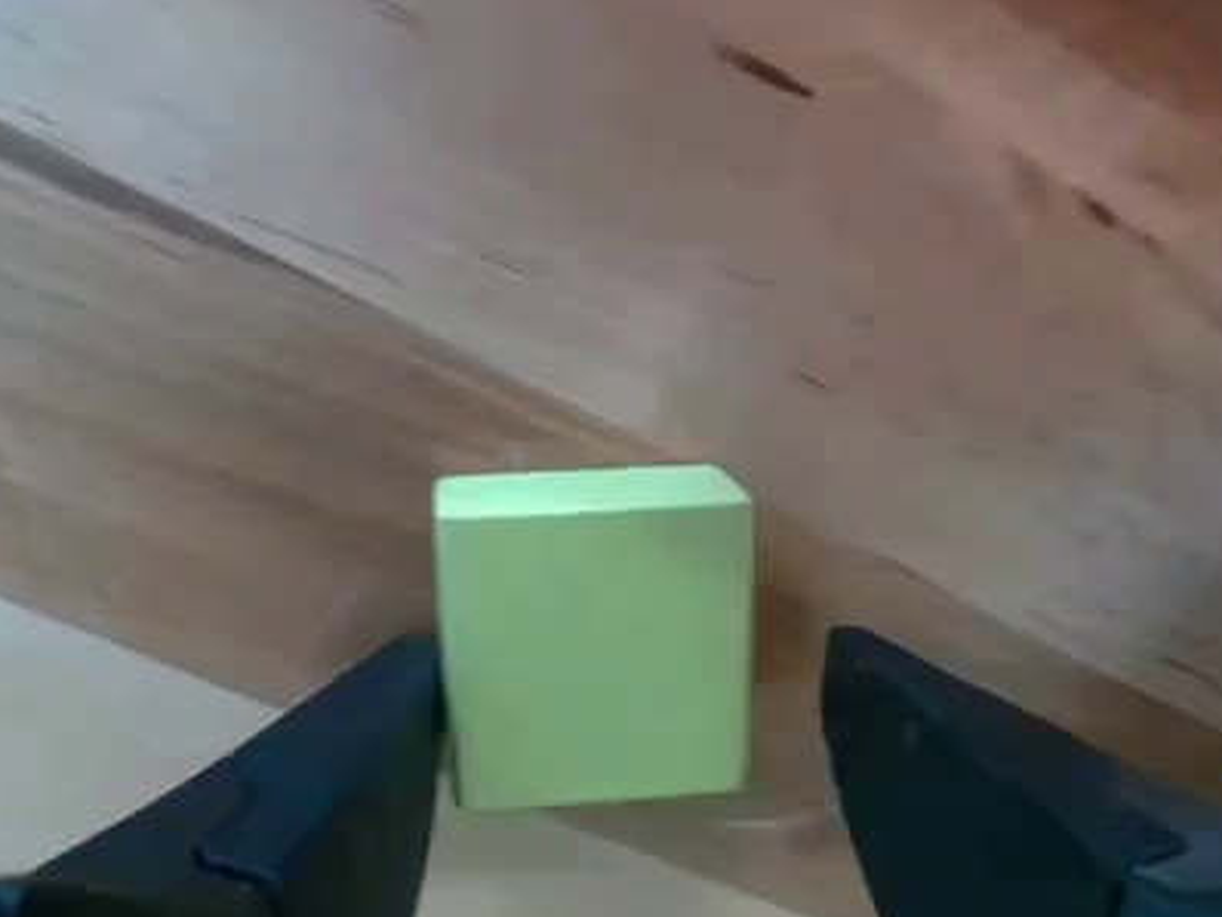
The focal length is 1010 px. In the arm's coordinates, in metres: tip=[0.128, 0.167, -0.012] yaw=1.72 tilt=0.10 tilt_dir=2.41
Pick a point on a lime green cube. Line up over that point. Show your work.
Lime green cube: at (592, 632)
Going straight down, the gripper lands at: (649, 671)
Gap right in the image ≈ -0.008 m
Gap up in the image ≈ 0.010 m
Image right, in the arm's axes = (cos(yaw), sin(yaw)) = (cos(1.72), sin(1.72)) = (-0.149, 0.989)
Image up, in the arm's axes = (-sin(yaw), cos(yaw)) = (-0.989, -0.149)
Move = gap right × image right + gap up × image up = -0.008 × (-0.149, 0.989) + 0.010 × (-0.989, -0.149) = (-0.009, -0.009) m
Goal = tip + move = (0.128, 0.167) + (-0.009, -0.009) = (0.119, 0.158) m
Length of the move = √((-0.009)² + (-0.009)²) = 0.013 m
Lined up before moving (within 0.02 m)? 0.013 < 0.02, so yes
